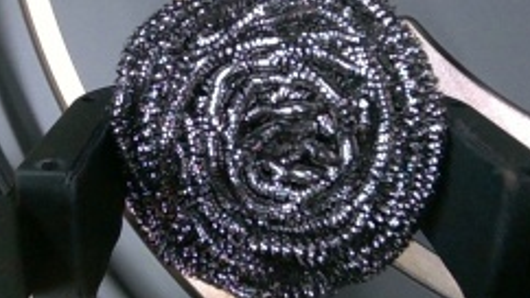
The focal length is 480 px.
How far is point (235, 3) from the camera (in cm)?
6.6
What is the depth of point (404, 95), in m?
0.064
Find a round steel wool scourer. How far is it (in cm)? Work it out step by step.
Position in the image: (279, 110)
Edges: (128, 177), (439, 94)
Size in the image = √((439 - 128)² + (177 - 94)²) = 322 px
Real size ≈ 4.6 cm
Distance from the camera = focal length · real size / size in the image = 480 · 4.6 / 322 = 6.9 cm
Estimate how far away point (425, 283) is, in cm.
11.8
